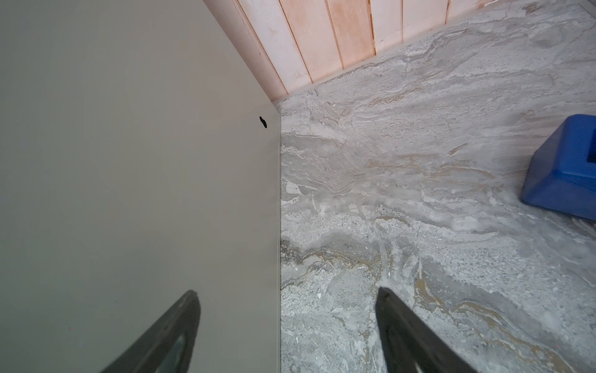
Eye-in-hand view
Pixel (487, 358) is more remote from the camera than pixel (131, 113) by 2.9 centimeters.
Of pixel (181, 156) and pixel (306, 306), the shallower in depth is pixel (181, 156).
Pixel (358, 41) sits 41.2 centimeters from the camera.
